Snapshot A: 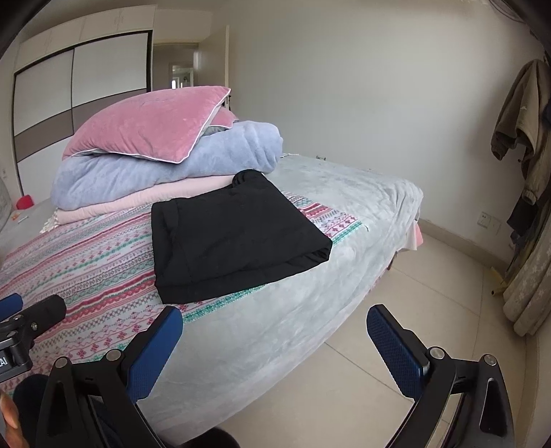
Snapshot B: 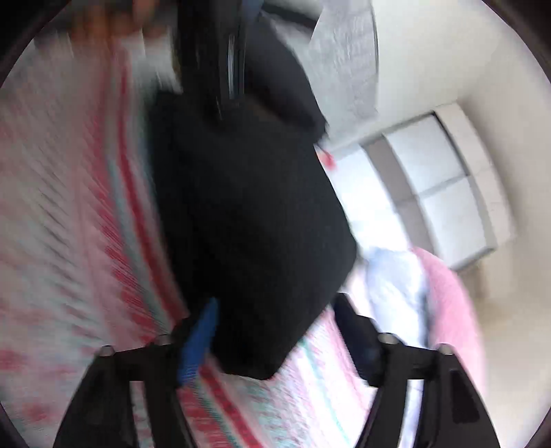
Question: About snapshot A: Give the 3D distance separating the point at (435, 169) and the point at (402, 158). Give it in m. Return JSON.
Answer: {"value_m": 0.23}

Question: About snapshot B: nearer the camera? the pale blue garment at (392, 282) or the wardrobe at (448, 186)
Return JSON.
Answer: {"value": "pale blue garment"}

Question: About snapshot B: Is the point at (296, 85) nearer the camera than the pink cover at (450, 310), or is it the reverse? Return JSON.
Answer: {"value": "point at (296, 85)"}

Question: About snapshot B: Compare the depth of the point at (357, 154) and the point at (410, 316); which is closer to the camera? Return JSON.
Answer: {"value": "point at (410, 316)"}

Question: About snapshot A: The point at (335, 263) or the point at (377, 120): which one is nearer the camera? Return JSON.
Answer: {"value": "point at (335, 263)"}

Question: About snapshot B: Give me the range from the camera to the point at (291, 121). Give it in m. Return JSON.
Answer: {"value_m": 0.41}

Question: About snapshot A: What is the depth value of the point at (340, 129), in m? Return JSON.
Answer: {"value_m": 1.50}

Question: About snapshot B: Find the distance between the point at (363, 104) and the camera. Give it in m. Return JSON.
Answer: {"value_m": 1.15}

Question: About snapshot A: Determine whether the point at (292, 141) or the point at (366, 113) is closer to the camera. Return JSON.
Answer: {"value": "point at (366, 113)"}

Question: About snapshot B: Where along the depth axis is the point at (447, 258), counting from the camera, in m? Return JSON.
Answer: {"value_m": 1.75}

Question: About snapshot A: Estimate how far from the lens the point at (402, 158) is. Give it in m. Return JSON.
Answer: {"value_m": 1.23}

